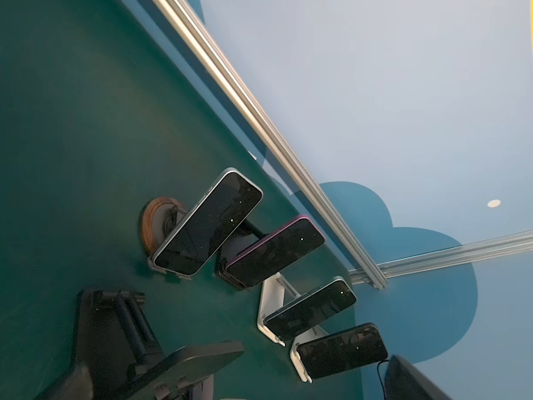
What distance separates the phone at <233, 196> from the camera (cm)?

Approx. 33.3 cm.

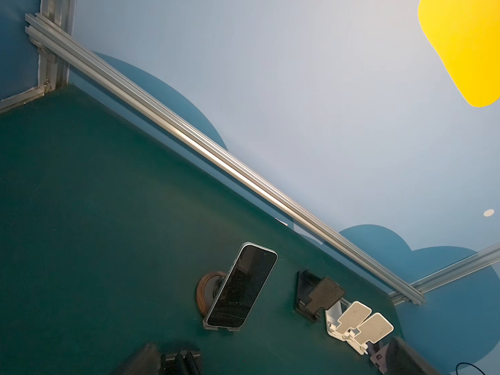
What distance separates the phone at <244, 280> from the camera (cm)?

Approx. 35.8 cm.

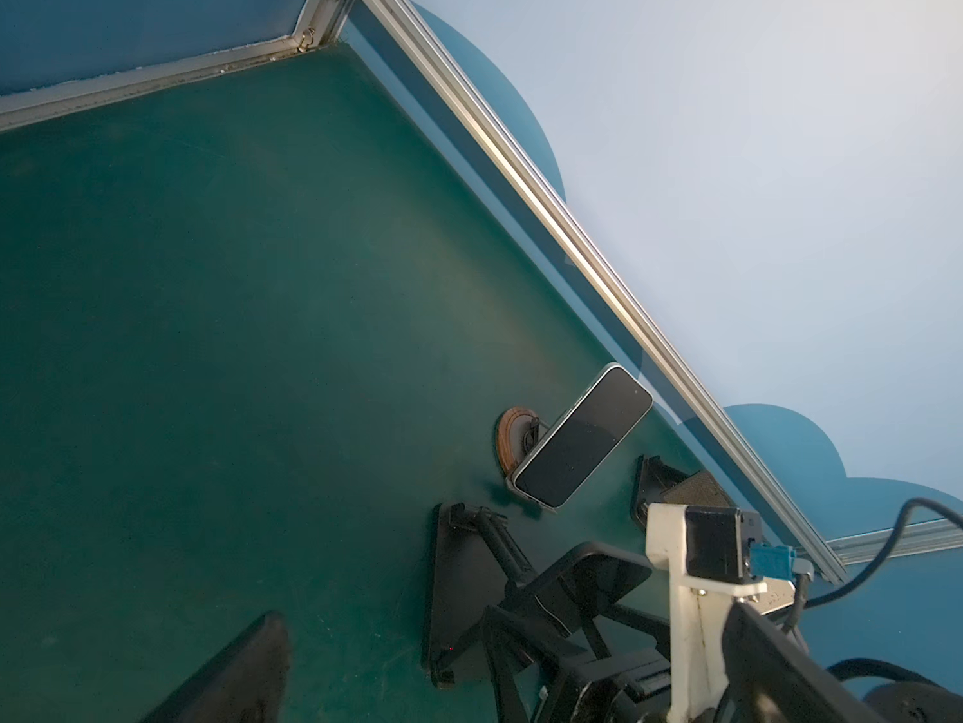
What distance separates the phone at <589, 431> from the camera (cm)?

Approx. 39.7 cm.

